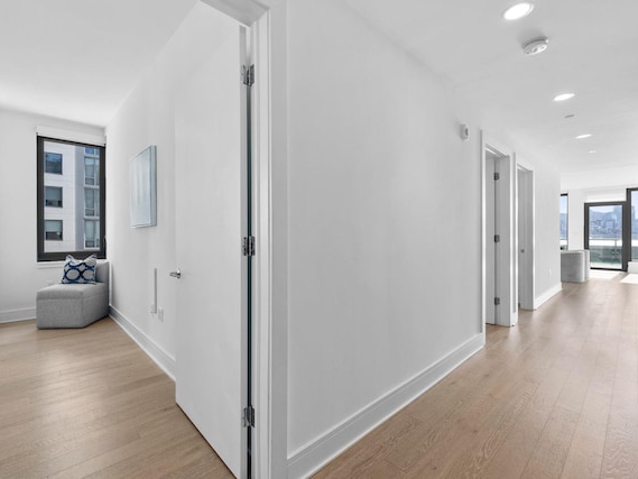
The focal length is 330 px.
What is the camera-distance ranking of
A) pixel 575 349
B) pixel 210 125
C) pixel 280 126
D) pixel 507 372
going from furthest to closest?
pixel 575 349
pixel 507 372
pixel 210 125
pixel 280 126

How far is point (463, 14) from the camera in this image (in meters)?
1.99

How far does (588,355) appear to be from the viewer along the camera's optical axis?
3158 millimetres

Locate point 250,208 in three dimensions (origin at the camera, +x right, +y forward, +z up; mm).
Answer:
(-324, 1556, 148)

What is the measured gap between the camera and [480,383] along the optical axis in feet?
8.48

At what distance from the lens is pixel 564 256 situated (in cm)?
801

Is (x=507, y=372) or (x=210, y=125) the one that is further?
(x=507, y=372)

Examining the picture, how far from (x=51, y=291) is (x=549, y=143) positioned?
6.78 metres

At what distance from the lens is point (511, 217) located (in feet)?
13.9

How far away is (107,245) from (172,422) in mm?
3579

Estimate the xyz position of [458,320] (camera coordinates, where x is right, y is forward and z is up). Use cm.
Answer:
(122, 297, -71)

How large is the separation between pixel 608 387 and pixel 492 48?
2583mm

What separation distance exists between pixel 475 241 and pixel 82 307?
4.41 metres

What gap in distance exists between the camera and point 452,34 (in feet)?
7.17

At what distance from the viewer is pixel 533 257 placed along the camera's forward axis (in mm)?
4995

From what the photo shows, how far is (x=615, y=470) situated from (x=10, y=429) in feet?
10.5

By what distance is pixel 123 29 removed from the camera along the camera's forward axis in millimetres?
2484

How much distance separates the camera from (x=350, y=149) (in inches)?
73.8

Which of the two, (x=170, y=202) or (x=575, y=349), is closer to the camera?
(x=170, y=202)

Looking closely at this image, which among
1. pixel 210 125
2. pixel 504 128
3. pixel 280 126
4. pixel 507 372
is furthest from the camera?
pixel 504 128

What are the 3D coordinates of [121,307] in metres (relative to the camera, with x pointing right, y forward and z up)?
(-2.33, 3.86, -0.81)

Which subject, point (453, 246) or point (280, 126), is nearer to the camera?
point (280, 126)

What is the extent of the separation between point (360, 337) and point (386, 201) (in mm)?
851
